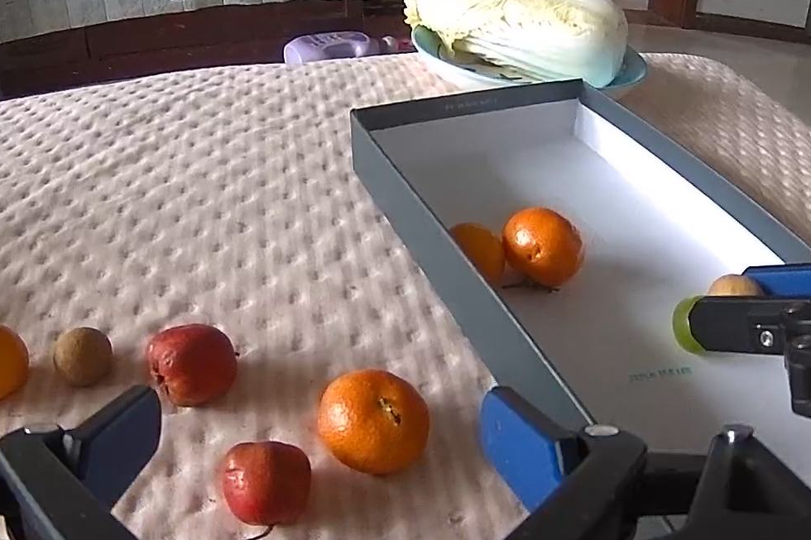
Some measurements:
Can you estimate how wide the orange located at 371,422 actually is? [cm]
3.9 centimetres, roughly.
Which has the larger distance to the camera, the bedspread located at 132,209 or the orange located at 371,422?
Farther: the bedspread
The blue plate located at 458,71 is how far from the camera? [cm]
Maybe 43.3 centimetres.
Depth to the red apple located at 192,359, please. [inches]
About 9.0 inches from the camera.
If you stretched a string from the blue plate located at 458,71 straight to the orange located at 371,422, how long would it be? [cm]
It's about 31.1 centimetres.
